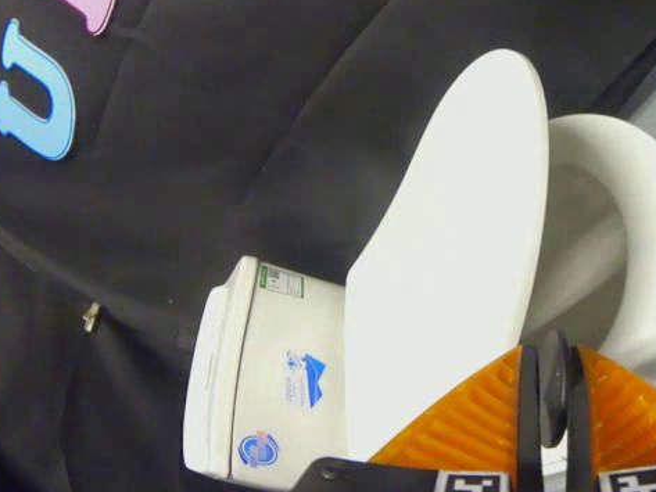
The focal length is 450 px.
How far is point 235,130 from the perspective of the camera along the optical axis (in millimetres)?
846

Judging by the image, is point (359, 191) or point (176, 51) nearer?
point (176, 51)

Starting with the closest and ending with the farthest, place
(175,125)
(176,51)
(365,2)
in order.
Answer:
(365,2) → (176,51) → (175,125)

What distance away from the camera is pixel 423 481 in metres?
0.077

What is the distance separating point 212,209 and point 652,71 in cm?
102.1

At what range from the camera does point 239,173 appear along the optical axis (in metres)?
0.924

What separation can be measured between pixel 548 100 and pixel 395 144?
298 millimetres

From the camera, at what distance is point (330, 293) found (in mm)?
638

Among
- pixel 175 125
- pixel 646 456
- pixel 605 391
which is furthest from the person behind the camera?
pixel 175 125

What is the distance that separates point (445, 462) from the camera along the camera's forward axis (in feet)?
0.288

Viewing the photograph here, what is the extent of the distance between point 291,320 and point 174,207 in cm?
56.9

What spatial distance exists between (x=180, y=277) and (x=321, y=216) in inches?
19.68

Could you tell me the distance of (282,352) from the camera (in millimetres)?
559

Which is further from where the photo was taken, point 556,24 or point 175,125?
point 175,125

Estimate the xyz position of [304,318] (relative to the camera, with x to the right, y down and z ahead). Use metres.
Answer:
(-0.037, 0.107, 0.602)

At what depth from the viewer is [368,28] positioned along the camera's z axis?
0.650 meters

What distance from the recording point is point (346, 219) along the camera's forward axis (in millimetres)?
979

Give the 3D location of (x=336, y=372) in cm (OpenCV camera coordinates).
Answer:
(-0.3, 18.0, 56.3)

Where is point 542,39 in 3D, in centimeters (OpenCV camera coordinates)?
(32.9, -39.1, 60.9)

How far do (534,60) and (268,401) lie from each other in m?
0.714

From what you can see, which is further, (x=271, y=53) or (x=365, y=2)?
(x=271, y=53)

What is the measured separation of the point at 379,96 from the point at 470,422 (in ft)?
2.389

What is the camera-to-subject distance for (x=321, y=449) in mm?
492
